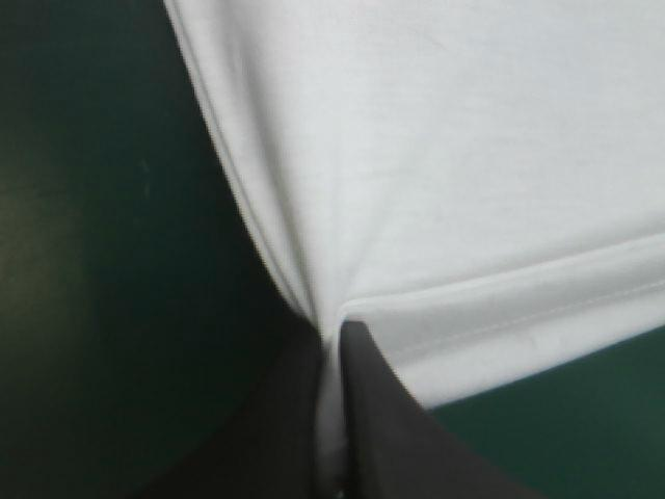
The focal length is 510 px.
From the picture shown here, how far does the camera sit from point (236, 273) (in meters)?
0.140

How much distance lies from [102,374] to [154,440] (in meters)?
0.023

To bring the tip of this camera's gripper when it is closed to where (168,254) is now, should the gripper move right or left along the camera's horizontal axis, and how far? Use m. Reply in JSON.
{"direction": "left", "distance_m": 0.044}

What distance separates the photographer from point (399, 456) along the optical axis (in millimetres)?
67

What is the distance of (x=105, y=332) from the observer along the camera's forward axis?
135mm

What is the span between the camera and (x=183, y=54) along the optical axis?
130 mm

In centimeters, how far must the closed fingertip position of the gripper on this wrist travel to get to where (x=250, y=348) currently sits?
3.3

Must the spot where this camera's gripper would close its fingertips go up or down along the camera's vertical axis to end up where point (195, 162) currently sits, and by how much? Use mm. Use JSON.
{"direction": "up", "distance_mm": 47}

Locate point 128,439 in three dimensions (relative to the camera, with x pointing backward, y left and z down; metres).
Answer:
(-0.138, 0.053, 0.057)

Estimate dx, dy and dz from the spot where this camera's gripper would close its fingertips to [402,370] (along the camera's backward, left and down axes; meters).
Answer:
(-0.028, -0.020, 0.011)

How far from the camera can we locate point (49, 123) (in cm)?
12.6

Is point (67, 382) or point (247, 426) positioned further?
point (67, 382)

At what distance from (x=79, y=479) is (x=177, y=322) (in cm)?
4.8

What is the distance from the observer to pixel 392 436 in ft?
0.239

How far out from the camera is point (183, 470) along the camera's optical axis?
64 millimetres

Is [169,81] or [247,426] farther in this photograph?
[169,81]

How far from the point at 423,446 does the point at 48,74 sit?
0.384ft

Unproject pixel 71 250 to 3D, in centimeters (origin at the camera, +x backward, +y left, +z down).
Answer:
(-13.1, 6.5, 0.7)

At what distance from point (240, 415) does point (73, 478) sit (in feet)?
0.286

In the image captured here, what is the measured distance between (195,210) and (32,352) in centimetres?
5.4

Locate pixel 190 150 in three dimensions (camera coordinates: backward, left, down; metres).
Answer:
(-0.133, 0.035, -0.019)

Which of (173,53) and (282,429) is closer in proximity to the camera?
(282,429)

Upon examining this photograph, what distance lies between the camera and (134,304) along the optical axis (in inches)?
5.33

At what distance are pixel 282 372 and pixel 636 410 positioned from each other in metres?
0.142

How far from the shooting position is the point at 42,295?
131mm
